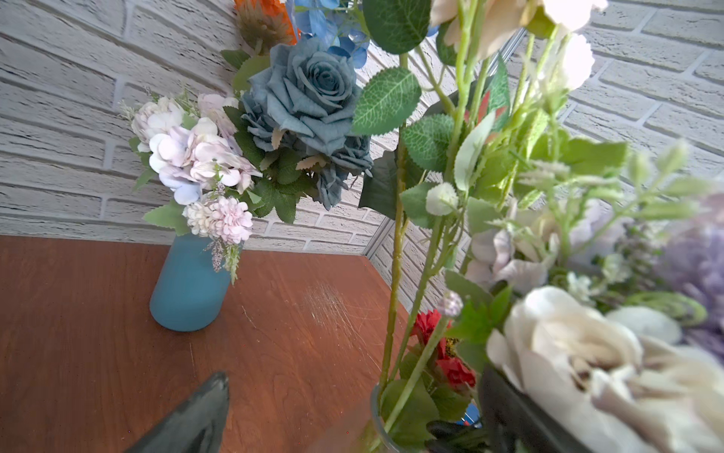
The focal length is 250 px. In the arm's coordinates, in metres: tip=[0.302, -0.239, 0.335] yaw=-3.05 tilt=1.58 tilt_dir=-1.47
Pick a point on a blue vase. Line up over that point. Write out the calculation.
Blue vase: at (189, 291)
Where the gripper would land: below the picture
Gap right in the picture: about -0.134 m
Gap up in the picture: about 0.231 m
Picture right, in the arm's axes = (cos(yaw), sin(yaw)) = (cos(-3.05), sin(-3.05)) = (-0.996, -0.091)
Picture up, in the arm's axes = (-sin(yaw), cos(yaw)) = (0.091, -0.996)
Move = gap right * picture right + gap up * picture up = -0.134 * (-0.996, -0.091) + 0.231 * (0.091, -0.996) = (0.154, -0.218) m
Target = tip + move = (0.302, -0.239) + (0.154, -0.218) = (0.456, -0.457) m
Distance to move = sqrt(0.154^2 + (-0.218)^2) = 0.267 m
Lined up to begin with (within 0.02 m)? 0.267 >= 0.02, so no
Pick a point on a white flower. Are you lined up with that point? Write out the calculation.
White flower: at (159, 117)
Where the gripper would land: below the picture
Gap right in the picture: about -0.194 m
Gap up in the picture: about 0.196 m
Picture right, in the arm's axes = (cos(yaw), sin(yaw)) = (cos(-3.05), sin(-3.05)) = (-0.996, -0.091)
Picture up, in the arm's axes = (-sin(yaw), cos(yaw)) = (0.091, -0.996)
Move = gap right * picture right + gap up * picture up = -0.194 * (-0.996, -0.091) + 0.196 * (0.091, -0.996) = (0.211, -0.178) m
Target = tip + move = (0.302, -0.239) + (0.211, -0.178) = (0.513, -0.417) m
Distance to move = sqrt(0.211^2 + (-0.178)^2) = 0.276 m
Lined up (within 0.02 m)? 0.276 >= 0.02, so no
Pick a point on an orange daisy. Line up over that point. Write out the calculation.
Orange daisy: at (265, 24)
Where the gripper would land: below the picture
Gap right in the picture: about -0.189 m
Gap up in the picture: about 0.358 m
Picture right, in the arm's axes = (cos(yaw), sin(yaw)) = (cos(-3.05), sin(-3.05)) = (-0.996, -0.091)
Picture up, in the arm's axes = (-sin(yaw), cos(yaw)) = (0.091, -0.996)
Move = gap right * picture right + gap up * picture up = -0.189 * (-0.996, -0.091) + 0.358 * (0.091, -0.996) = (0.221, -0.339) m
Target = tip + move = (0.302, -0.239) + (0.221, -0.339) = (0.523, -0.578) m
Distance to move = sqrt(0.221^2 + (-0.339)^2) = 0.405 m
Lined up to begin with (within 0.02 m)? 0.405 >= 0.02, so no
